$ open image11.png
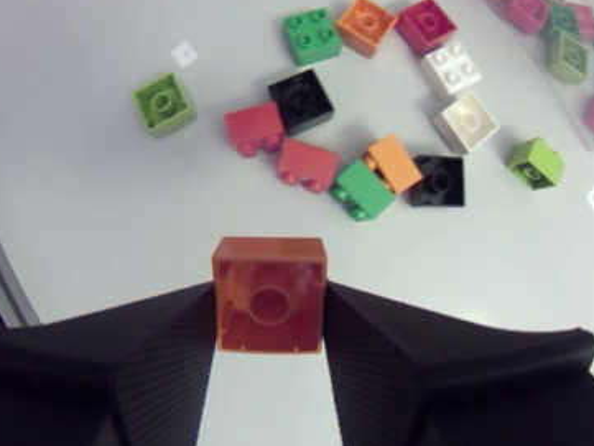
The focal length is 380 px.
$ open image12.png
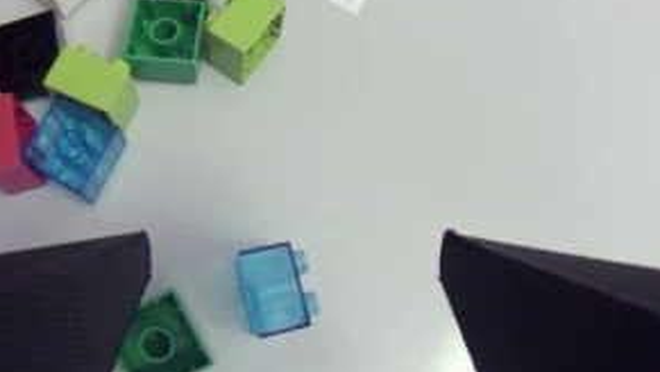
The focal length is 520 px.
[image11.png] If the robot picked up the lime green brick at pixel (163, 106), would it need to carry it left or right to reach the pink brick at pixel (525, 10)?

right

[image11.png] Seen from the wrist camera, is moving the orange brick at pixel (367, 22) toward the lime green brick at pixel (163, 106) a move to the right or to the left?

left

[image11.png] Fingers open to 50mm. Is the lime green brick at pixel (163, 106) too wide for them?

no

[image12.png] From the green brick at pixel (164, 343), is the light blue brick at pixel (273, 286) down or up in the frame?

up

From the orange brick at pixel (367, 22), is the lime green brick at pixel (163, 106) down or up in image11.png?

down

